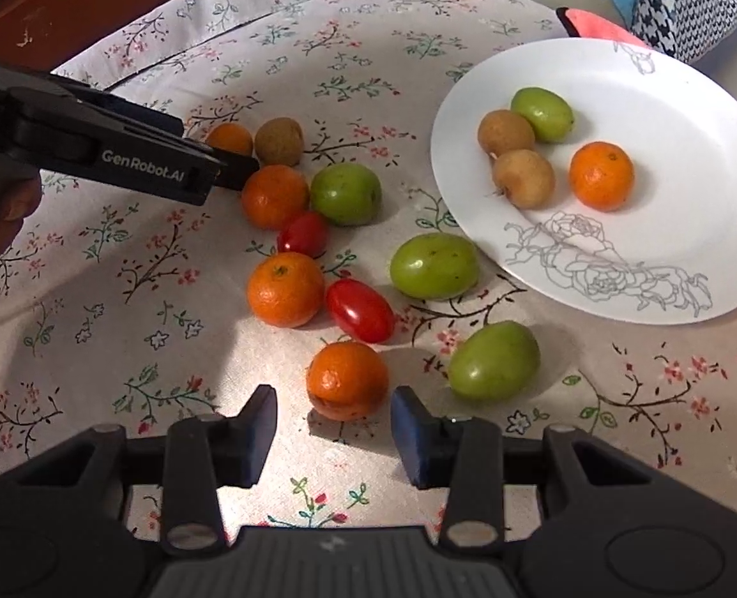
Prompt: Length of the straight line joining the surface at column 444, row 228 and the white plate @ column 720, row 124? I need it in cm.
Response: About 18.8 centimeters.

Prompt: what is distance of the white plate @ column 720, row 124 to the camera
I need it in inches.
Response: About 8.3 inches.

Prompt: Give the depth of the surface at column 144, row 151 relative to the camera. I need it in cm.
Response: About 15.0 centimeters.

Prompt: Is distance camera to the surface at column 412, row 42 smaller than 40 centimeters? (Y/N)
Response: Y.

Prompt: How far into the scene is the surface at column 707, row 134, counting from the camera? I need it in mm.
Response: About 214 millimeters.

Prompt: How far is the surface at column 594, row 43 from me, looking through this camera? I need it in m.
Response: About 0.255 meters.

